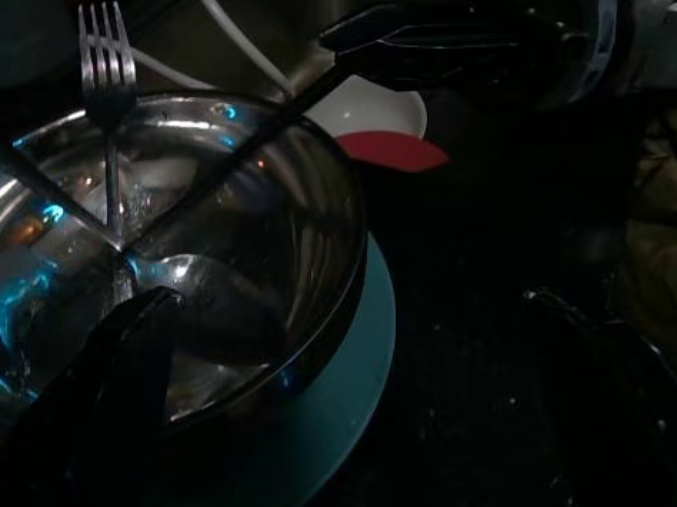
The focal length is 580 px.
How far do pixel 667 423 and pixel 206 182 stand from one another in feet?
0.621

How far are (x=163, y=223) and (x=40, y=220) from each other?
0.164 ft

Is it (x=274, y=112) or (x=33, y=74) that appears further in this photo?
(x=33, y=74)

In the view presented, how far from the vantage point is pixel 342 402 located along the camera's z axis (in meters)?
0.225

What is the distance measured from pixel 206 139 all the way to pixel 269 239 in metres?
0.051

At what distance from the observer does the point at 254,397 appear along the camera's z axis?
0.518 feet

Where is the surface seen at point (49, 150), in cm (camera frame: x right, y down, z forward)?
(-12.2, -4.3, 23.6)

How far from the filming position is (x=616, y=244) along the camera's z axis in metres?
0.283

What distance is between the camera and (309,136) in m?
0.219

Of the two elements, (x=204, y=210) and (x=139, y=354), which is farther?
(x=204, y=210)

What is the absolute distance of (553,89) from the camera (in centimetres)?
26.4

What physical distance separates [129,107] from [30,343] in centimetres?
10.0

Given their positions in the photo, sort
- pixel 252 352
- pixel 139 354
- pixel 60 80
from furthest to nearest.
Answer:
1. pixel 60 80
2. pixel 252 352
3. pixel 139 354

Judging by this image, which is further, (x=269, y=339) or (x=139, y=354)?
(x=269, y=339)

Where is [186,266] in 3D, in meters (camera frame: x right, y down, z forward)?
(-0.061, 0.005, 0.227)

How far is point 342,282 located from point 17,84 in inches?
15.20

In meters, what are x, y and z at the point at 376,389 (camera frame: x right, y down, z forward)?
(0.014, 0.052, 0.226)

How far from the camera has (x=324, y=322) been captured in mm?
174

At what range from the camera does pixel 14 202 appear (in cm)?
22.4

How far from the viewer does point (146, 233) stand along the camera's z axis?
0.750 feet

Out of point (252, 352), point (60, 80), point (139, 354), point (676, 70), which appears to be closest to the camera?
point (139, 354)

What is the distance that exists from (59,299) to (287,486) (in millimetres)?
110

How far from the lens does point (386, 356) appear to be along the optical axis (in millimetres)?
236
